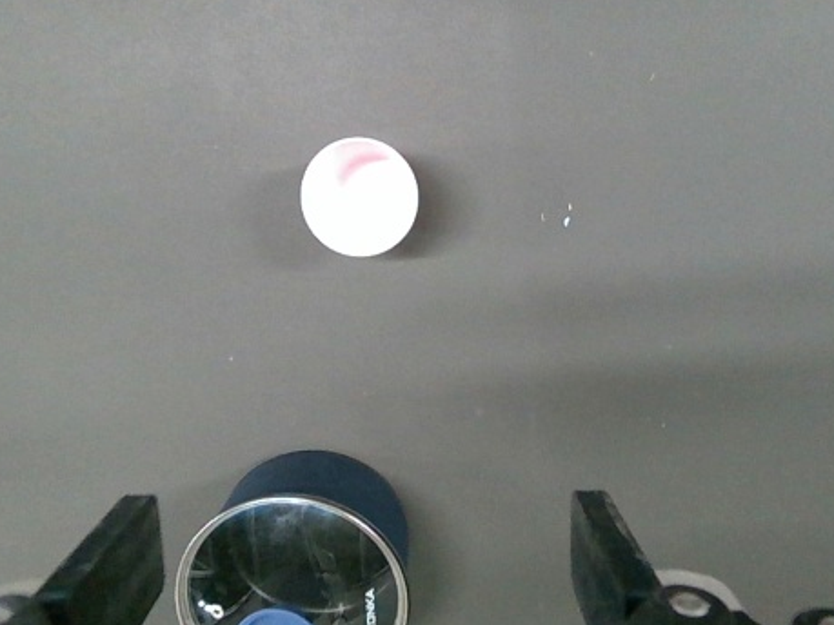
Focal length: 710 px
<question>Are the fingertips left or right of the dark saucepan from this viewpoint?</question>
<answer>right</answer>
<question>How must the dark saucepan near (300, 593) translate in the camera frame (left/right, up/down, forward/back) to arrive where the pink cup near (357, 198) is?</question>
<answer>right 45 millimetres, then up 297 millimetres, then back 19 millimetres</answer>
